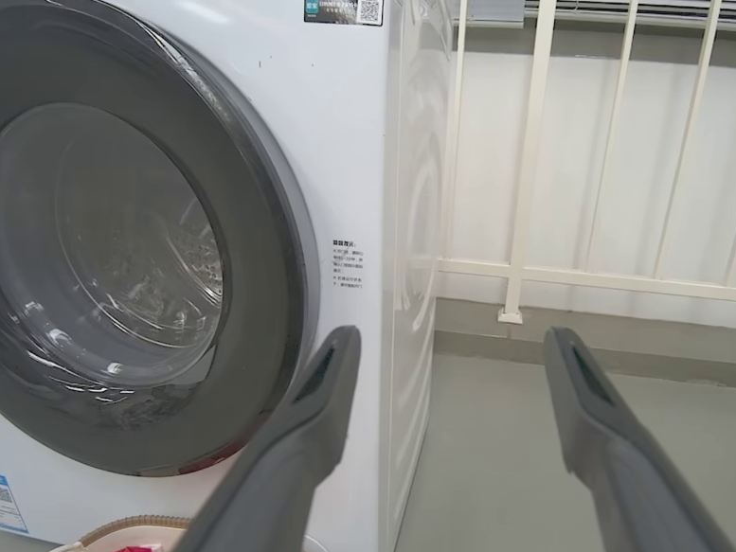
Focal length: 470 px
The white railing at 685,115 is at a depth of 107.6 cm.
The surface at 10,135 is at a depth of 50.7 cm.
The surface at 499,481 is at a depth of 79.4 cm.
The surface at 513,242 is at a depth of 118.7 cm.
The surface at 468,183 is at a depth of 125.9 cm.
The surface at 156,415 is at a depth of 53.3 cm.
